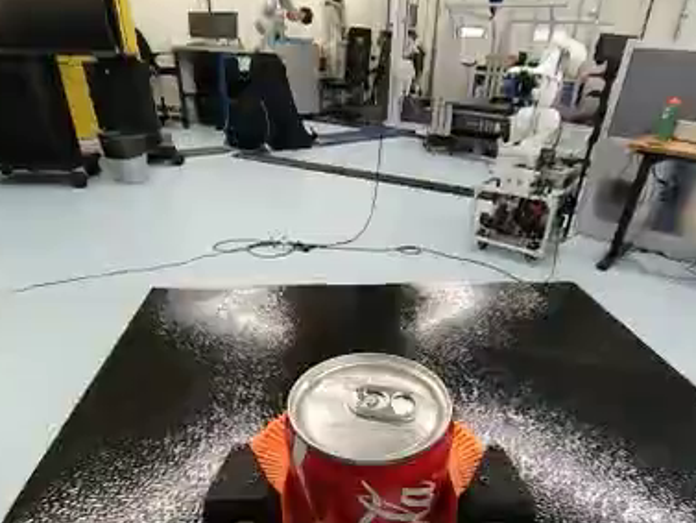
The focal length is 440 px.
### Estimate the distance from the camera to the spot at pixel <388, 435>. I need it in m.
It's 0.13 m away.

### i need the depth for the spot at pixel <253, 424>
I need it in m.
It's roughly 0.29 m from the lens.

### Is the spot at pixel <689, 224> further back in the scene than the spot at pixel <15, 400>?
Yep.

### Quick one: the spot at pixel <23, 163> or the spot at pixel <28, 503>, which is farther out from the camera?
The spot at pixel <23, 163>, it's more distant.

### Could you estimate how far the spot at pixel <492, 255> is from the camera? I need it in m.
2.86 m.

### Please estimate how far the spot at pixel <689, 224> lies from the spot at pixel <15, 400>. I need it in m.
Looks like 3.78 m.

